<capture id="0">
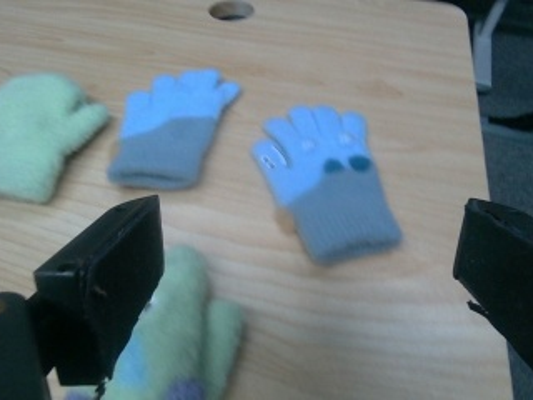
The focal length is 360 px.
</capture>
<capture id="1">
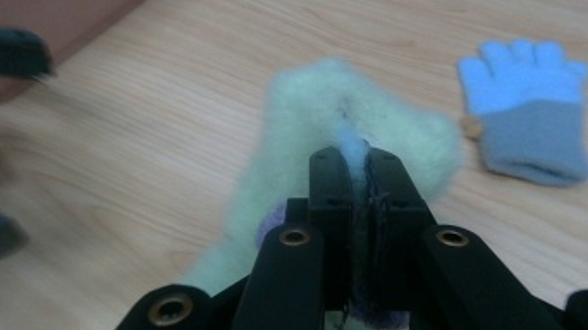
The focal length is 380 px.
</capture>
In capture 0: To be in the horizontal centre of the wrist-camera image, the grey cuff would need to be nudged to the right.
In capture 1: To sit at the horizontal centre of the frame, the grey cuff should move left.
